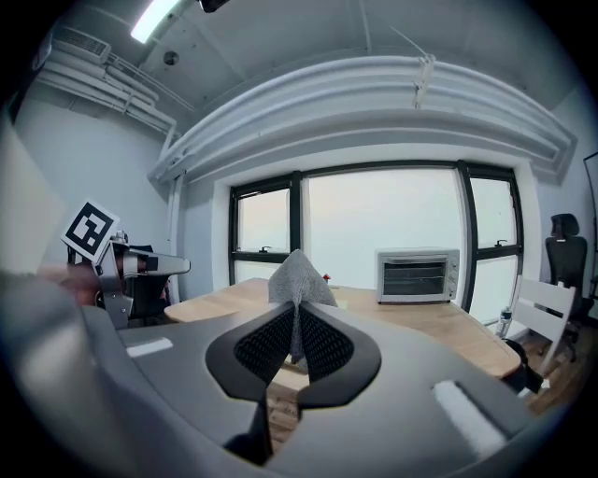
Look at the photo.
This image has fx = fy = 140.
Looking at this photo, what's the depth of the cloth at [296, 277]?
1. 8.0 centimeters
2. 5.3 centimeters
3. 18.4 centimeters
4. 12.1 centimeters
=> 4
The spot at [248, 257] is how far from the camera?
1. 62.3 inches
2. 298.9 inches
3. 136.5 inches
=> 1
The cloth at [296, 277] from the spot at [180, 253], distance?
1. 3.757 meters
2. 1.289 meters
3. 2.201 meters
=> 3
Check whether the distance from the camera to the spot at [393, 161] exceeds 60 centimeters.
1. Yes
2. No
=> 1
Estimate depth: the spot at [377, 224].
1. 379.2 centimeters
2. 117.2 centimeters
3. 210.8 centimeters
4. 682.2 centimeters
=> 2
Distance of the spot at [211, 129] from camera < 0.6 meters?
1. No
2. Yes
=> 1
